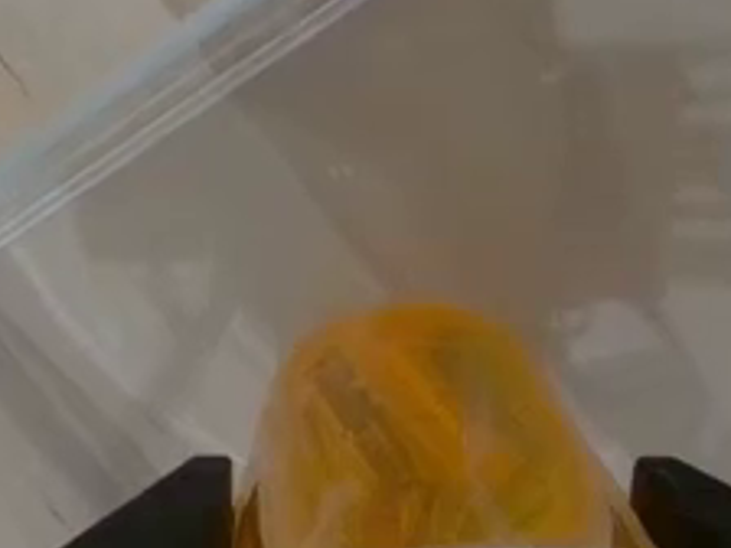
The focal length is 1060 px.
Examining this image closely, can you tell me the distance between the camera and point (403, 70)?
13.2 centimetres

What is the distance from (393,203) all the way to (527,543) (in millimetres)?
67

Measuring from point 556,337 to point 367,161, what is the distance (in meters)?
0.035

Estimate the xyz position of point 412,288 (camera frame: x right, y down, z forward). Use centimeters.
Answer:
(0.6, 0.2, 14.1)

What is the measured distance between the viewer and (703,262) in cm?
13.9

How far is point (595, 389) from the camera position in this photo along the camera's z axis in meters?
0.146

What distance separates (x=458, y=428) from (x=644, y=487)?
0.023m

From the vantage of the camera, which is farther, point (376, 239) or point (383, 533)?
point (376, 239)

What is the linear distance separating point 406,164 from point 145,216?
0.035 metres

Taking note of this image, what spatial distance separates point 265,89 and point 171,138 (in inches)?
0.54

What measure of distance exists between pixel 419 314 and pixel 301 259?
0.018 meters

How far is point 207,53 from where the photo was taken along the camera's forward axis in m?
0.132

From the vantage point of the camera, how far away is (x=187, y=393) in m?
0.148

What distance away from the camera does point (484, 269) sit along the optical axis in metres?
0.140

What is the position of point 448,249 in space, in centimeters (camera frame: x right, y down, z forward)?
(1.1, -0.3, 13.9)

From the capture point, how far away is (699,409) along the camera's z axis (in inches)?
5.76

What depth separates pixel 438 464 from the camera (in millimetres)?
87

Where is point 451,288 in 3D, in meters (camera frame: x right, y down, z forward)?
(0.011, 0.002, 0.141)

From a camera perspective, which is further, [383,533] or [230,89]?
[230,89]

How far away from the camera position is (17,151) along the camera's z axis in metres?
0.137
